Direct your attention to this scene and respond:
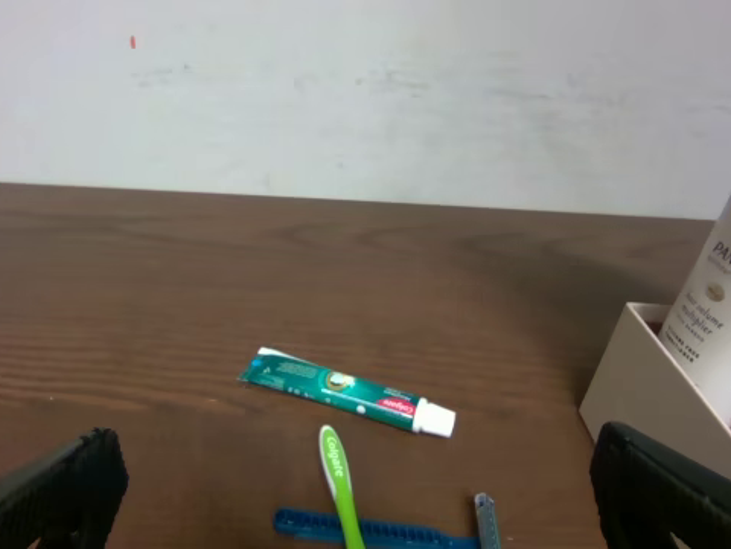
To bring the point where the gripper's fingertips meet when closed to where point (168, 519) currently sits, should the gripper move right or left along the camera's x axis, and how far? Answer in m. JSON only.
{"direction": "left", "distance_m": 0.097}

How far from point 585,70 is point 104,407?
0.571 m

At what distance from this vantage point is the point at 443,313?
16.99 inches

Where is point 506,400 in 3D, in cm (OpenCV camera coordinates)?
(9.8, 8.8, 34.8)

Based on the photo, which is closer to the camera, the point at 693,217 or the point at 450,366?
the point at 450,366

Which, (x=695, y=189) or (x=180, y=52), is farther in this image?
(x=695, y=189)

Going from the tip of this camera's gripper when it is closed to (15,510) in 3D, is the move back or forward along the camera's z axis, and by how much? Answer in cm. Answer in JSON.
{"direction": "back", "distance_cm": 3.0}

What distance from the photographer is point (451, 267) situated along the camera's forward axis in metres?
0.498

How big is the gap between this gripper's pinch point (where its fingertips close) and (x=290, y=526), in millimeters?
180

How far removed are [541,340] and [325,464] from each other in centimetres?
22.2

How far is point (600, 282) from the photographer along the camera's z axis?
503 mm

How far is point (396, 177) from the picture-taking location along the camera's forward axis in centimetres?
60.8

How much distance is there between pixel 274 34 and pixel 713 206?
59.2 centimetres

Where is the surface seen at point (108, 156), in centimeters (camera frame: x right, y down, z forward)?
(-30.3, -13.9, 56.9)

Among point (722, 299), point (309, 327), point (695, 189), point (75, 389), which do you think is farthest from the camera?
point (695, 189)

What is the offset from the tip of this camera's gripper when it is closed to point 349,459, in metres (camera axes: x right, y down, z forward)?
(-0.005, 0.076, 0.197)

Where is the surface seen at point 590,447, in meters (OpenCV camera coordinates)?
(0.143, 0.110, 0.319)

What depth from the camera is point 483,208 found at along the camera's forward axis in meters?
0.634

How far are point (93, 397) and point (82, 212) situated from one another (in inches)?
11.50

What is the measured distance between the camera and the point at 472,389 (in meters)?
0.353

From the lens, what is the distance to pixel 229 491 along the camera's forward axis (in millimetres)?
265

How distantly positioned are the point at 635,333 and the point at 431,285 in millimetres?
206

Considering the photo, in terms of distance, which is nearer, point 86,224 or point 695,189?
point 86,224

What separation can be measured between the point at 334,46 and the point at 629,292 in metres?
0.392

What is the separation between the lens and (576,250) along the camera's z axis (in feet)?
1.829

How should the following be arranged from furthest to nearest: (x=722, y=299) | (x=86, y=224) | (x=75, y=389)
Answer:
(x=86, y=224) > (x=75, y=389) > (x=722, y=299)

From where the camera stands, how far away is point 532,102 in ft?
1.873
